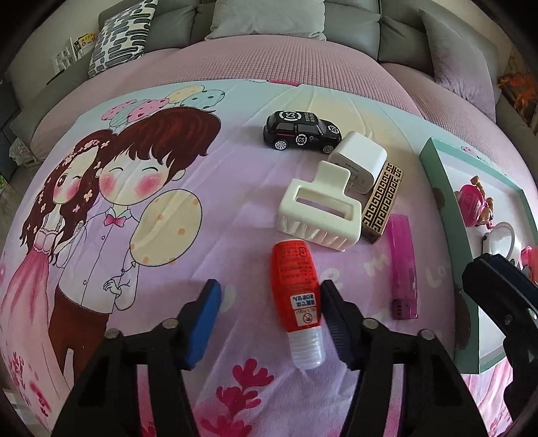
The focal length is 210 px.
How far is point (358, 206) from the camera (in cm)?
12.6
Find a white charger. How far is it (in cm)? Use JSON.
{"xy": [357, 154], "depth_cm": 14.4}
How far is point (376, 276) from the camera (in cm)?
12.7
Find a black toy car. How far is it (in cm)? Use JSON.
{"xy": [286, 128], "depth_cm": 15.8}
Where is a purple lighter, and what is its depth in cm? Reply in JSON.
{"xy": [398, 229], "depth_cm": 13.4}
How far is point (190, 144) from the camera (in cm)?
17.5
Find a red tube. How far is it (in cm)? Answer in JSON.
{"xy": [294, 278], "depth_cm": 10.9}
